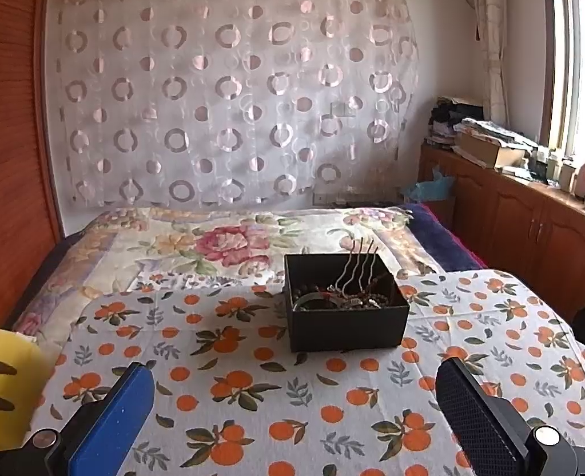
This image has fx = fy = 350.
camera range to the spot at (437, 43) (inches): 78.6
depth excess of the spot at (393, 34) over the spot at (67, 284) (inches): 43.5
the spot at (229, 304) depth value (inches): 17.5
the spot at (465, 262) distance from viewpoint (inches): 44.6
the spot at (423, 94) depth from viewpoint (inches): 83.7
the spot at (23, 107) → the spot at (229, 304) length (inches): 41.5
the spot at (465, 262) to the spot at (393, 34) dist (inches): 63.5
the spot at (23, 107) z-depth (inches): 33.7
